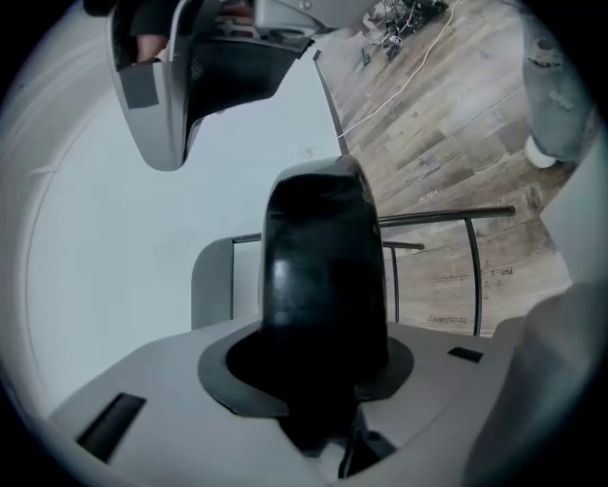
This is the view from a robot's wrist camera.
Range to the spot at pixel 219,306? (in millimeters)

318 mm

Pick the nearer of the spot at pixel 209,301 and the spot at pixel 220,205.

the spot at pixel 209,301

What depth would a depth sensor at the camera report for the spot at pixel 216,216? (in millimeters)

539 mm

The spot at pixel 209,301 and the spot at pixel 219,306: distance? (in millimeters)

40 mm

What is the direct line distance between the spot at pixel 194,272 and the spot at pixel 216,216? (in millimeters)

267 mm

